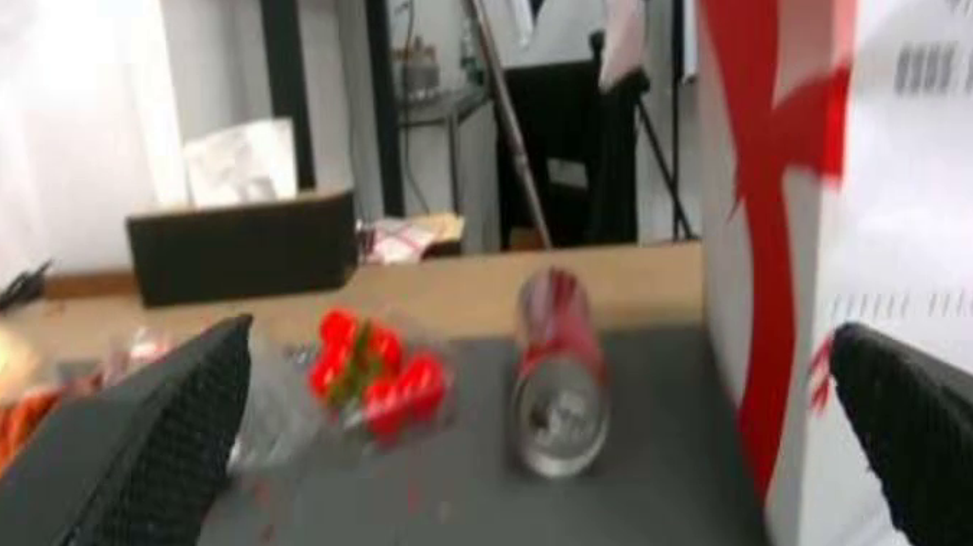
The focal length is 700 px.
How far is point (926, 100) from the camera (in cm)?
23.3
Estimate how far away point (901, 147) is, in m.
0.237
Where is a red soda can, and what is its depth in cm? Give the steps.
Location: (561, 415)
Edge pixels: (516, 373), (606, 373)
Span in pixels = 606 - 516 = 90 px
Actual span ≈ 4.8 cm
Distance = focal length × actual span / span in pixels = 700 × 4.8 / 90 = 37.3 cm
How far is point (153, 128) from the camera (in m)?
0.816
